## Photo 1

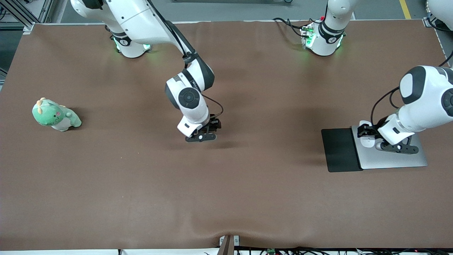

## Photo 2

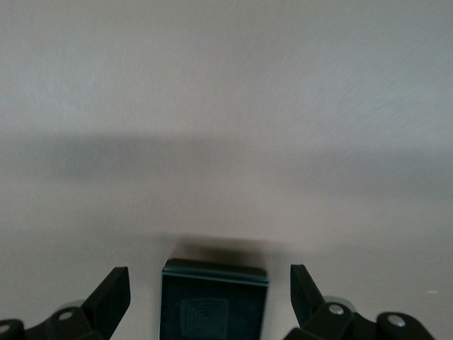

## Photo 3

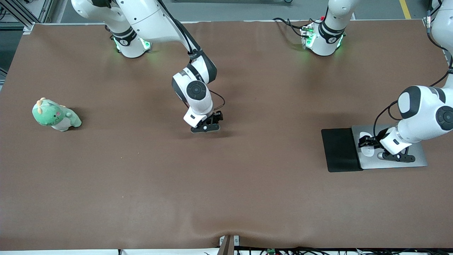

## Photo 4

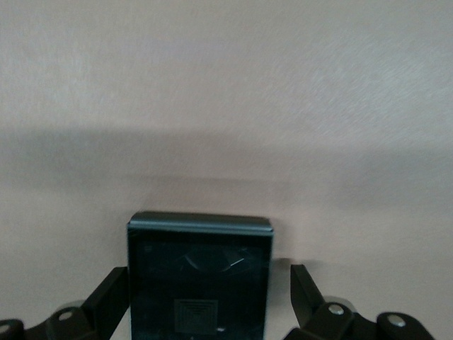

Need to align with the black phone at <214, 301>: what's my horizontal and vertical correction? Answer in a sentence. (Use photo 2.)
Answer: It needs 0.2 centimetres right and 2.8 centimetres down.
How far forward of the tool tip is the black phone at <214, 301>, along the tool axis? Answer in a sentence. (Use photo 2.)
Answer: The black phone at <214, 301> is 1.4 centimetres ahead.
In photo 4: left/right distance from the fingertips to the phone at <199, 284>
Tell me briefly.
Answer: Approximately 0.3 centimetres left.
